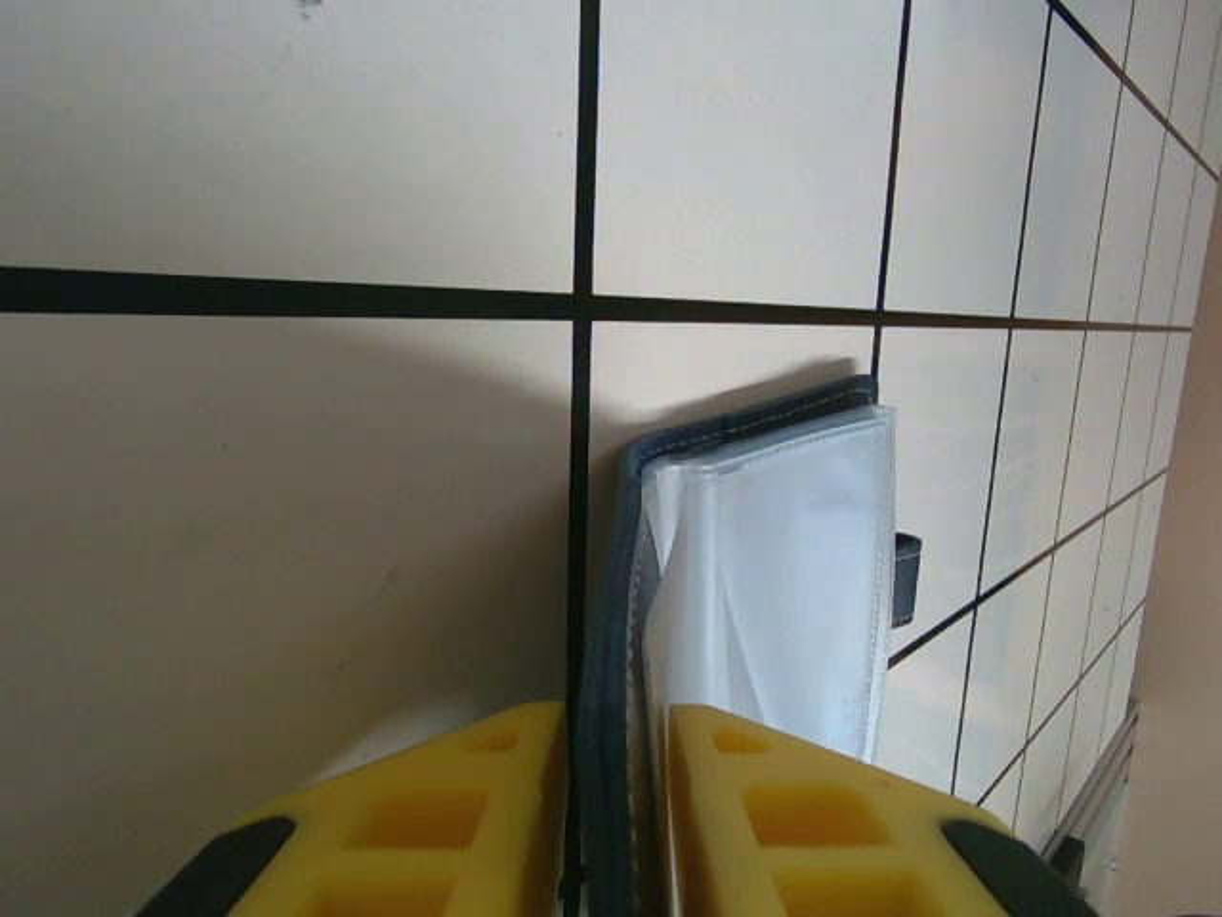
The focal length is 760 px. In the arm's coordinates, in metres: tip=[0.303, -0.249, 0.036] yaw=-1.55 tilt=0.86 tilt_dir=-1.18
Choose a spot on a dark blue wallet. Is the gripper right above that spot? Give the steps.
Dark blue wallet: at (766, 554)
Where the gripper would land: (618, 738)
Offset right in the picture ≈ 0.057 m
Offset up in the picture ≈ 0.007 m
Picture right, in the arm's axes = (cos(yaw), sin(yaw)) = (cos(-1.55), sin(-1.55)) = (0.021, -1.000)
Picture up, in the arm's axes = (-sin(yaw), cos(yaw)) = (1.000, 0.021)
Move = offset right × picture right + offset up × picture up = 0.057 × (0.021, -1.000) + 0.007 × (1.000, 0.021) = (0.008, -0.057) m
New position = tip + move = (0.303, -0.249) + (0.008, -0.057) = (0.311, -0.306) m
Length of the move = √(0.008² + (-0.057)²) = 0.058 m
Lined up (within 0.02 m)? 0.058 ≥ 0.02, so no
